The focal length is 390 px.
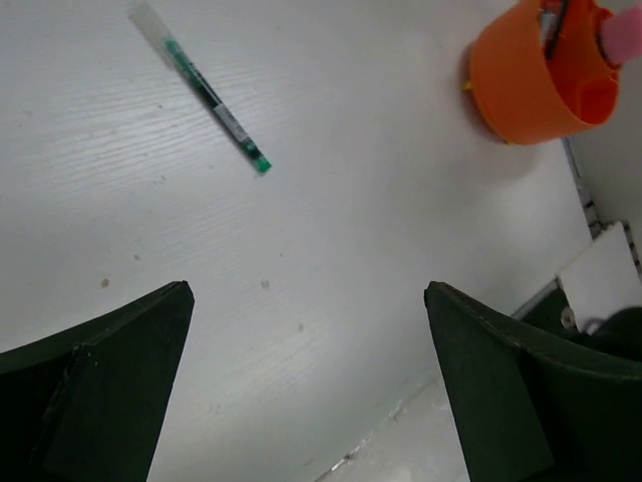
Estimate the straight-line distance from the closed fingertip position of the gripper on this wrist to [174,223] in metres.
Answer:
0.159

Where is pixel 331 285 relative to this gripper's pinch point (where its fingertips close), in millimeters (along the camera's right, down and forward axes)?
(12, 16, 181)

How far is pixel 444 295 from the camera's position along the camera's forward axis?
0.131 m

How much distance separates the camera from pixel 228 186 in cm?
29.2

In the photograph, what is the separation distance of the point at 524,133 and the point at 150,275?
0.387m

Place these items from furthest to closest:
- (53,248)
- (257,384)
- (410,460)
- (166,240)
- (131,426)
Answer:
(410,460) > (257,384) > (166,240) > (53,248) > (131,426)

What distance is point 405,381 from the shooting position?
0.362 m

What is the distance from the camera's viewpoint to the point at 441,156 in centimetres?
40.9

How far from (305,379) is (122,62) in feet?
0.865

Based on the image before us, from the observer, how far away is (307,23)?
0.338m

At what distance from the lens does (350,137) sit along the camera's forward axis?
1.154 ft

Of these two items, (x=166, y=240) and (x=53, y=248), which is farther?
(x=166, y=240)

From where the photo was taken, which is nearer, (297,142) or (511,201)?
(297,142)

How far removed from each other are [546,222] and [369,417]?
1.114ft

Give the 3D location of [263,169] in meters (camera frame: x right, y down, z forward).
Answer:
(-0.047, -0.060, 0.303)

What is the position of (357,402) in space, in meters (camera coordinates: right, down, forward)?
(0.029, 0.132, 0.334)

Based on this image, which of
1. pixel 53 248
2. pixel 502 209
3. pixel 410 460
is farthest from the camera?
pixel 502 209

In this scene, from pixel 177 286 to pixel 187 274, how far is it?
0.143 m

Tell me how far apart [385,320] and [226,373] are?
14.8cm

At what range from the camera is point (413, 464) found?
357 mm

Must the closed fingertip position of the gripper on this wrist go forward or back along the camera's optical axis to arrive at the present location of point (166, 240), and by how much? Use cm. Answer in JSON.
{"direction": "forward", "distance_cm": 11.8}

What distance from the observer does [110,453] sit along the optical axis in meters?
0.094

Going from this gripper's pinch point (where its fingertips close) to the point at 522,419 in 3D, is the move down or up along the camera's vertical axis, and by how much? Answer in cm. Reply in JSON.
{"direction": "down", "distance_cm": 1.9}

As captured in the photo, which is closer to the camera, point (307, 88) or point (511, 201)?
point (307, 88)

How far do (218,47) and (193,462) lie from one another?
0.982ft

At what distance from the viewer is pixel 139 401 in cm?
10.8

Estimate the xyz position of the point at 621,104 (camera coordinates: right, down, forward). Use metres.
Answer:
(0.411, -0.196, 0.537)
